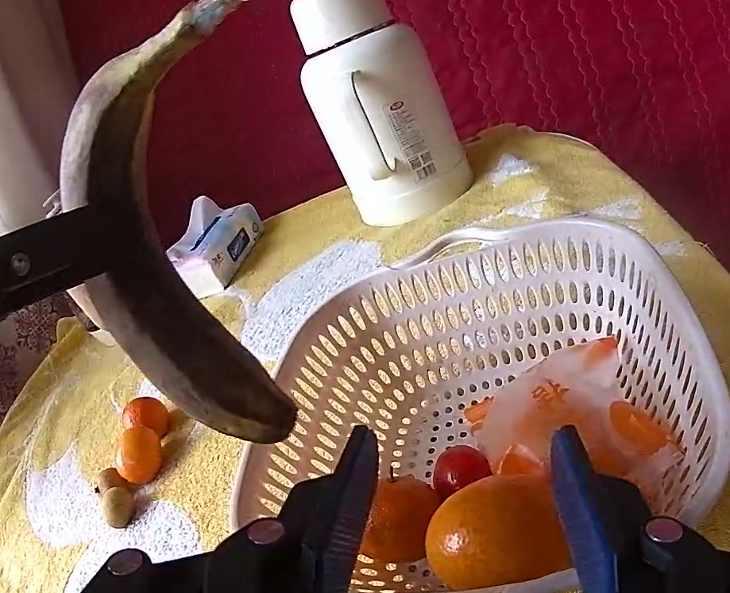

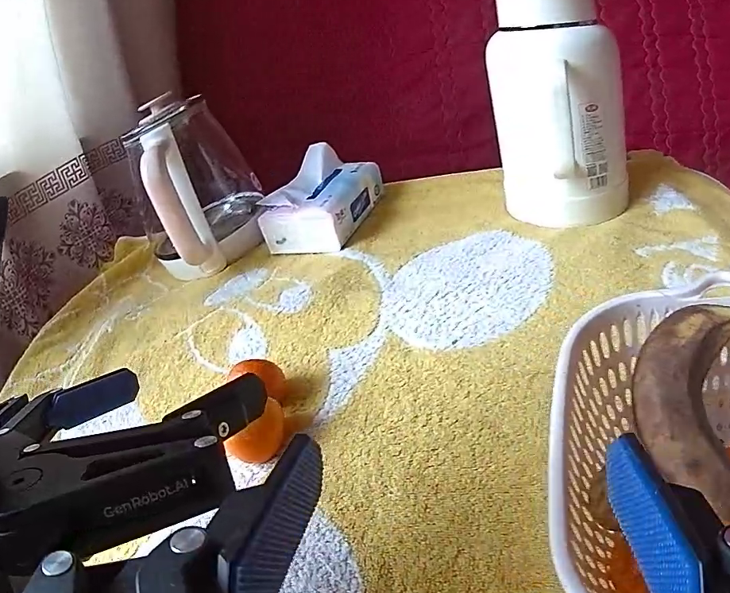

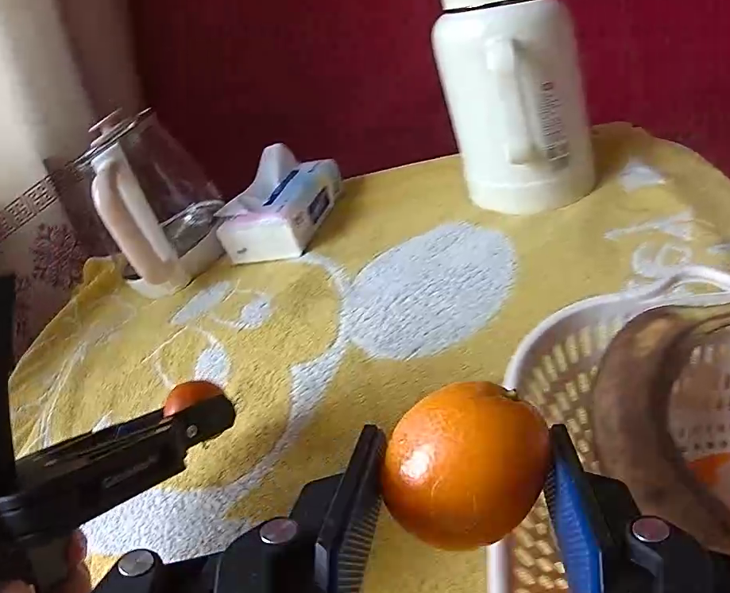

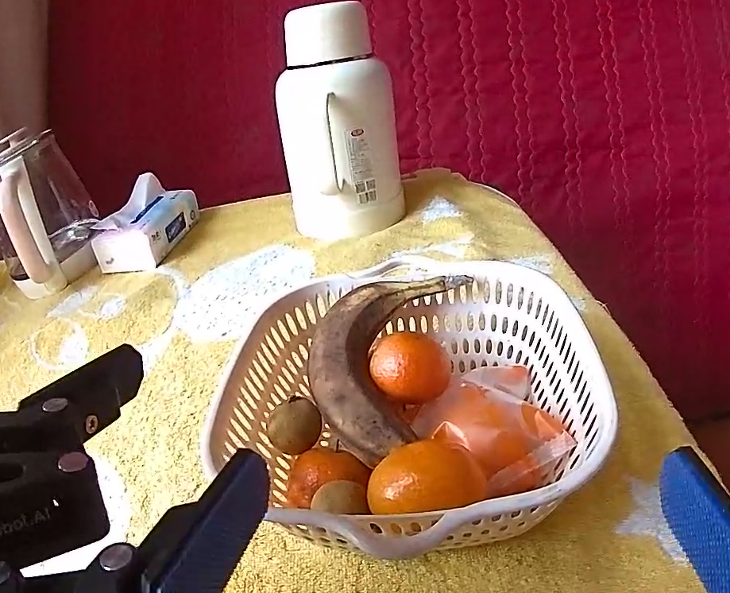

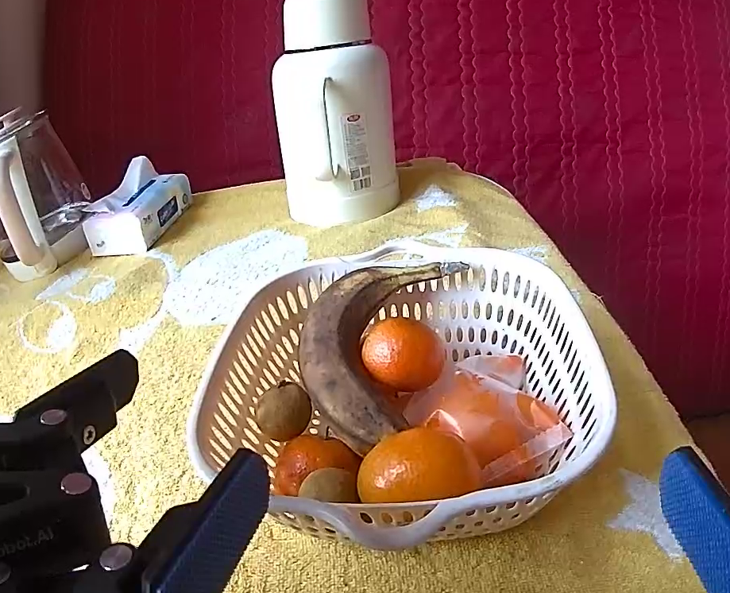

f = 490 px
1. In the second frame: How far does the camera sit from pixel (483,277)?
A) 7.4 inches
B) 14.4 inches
B) 14.4 inches
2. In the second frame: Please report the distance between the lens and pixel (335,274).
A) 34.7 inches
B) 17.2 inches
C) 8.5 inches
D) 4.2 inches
B) 17.2 inches
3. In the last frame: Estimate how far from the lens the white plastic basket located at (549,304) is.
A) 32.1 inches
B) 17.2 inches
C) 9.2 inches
C) 9.2 inches
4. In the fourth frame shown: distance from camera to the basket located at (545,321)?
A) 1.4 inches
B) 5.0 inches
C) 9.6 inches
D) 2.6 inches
C) 9.6 inches
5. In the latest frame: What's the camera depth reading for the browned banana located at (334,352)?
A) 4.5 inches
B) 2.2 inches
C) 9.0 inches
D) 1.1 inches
C) 9.0 inches
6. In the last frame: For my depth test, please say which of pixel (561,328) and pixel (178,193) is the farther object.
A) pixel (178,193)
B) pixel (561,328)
A) pixel (178,193)
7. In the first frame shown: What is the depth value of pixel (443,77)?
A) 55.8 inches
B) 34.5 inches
B) 34.5 inches
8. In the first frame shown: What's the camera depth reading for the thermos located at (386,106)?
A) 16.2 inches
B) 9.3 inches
A) 16.2 inches
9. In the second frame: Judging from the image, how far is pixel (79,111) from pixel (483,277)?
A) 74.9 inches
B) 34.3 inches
B) 34.3 inches
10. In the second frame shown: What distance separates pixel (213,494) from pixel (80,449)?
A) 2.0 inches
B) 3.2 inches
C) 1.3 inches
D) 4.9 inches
A) 2.0 inches
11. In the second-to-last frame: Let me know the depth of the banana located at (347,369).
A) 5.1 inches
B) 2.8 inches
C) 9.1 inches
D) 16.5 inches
C) 9.1 inches
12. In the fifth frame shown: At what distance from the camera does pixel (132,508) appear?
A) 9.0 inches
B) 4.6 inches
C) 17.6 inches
A) 9.0 inches
